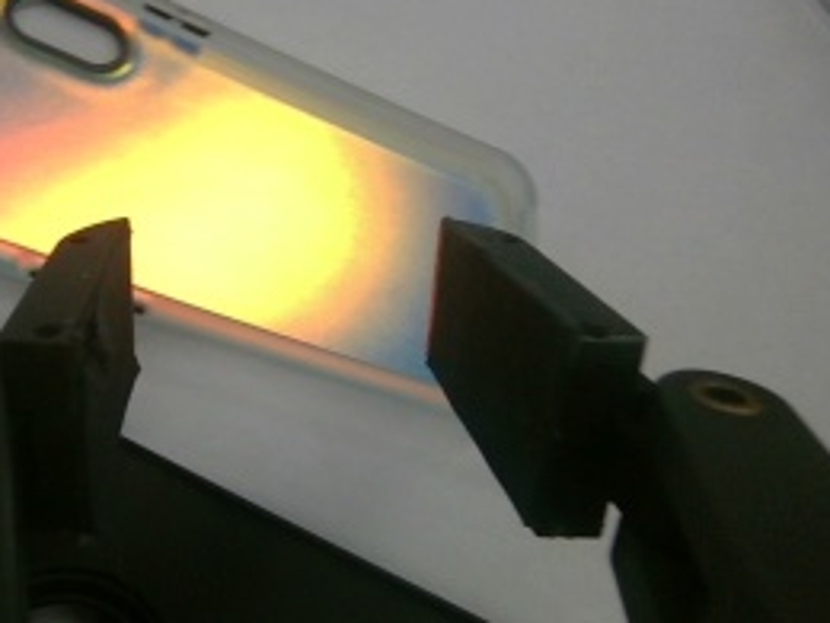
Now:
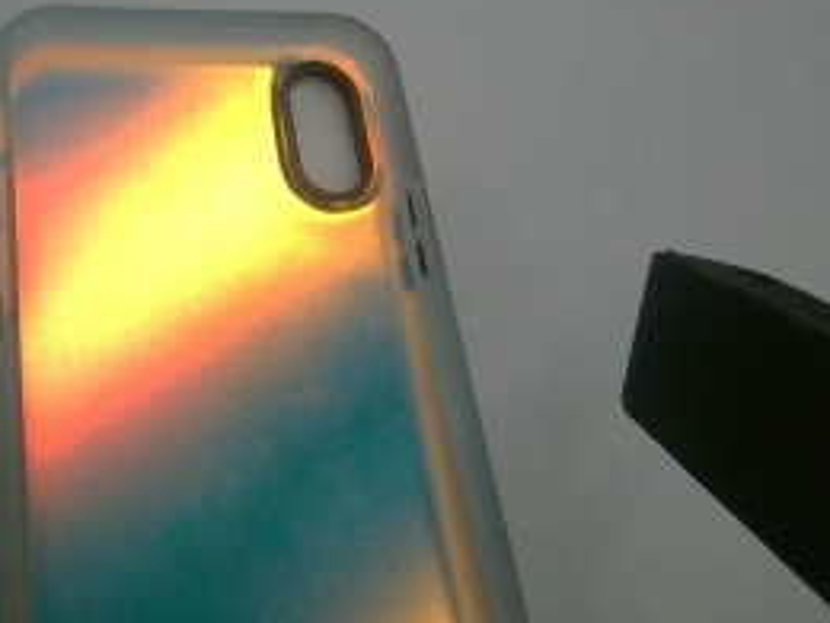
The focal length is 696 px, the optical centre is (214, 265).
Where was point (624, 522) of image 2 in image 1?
hidden
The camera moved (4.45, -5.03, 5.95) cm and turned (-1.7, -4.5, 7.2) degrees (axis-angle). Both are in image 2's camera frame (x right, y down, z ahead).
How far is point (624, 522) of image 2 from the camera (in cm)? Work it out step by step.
In image 1: hidden, so can't triangulate
Depth: about 12.0 cm
